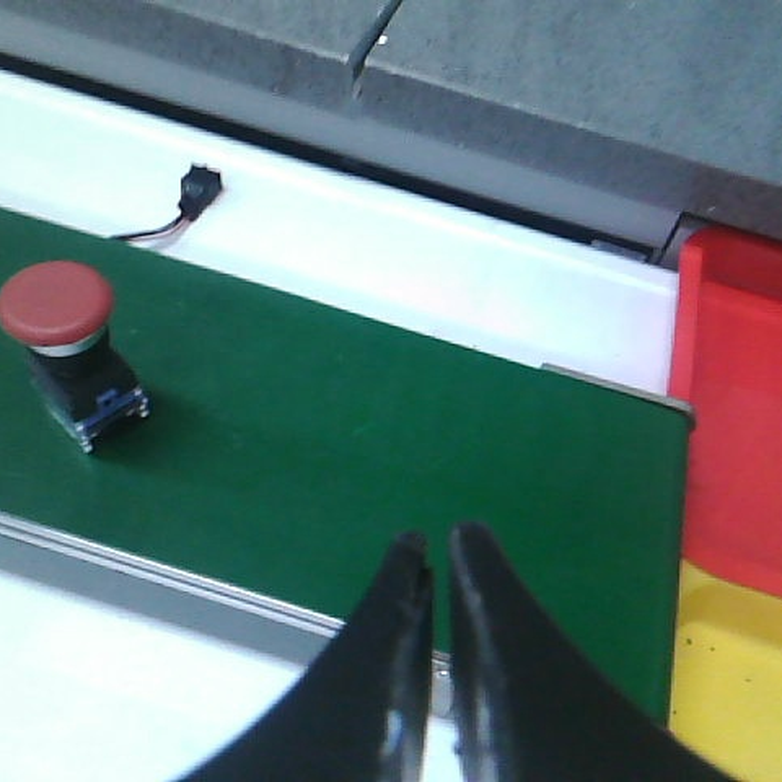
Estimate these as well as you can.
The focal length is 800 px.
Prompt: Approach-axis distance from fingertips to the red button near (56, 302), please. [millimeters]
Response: 166 millimeters

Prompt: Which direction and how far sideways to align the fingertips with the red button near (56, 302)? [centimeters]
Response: left: 13.3 centimeters

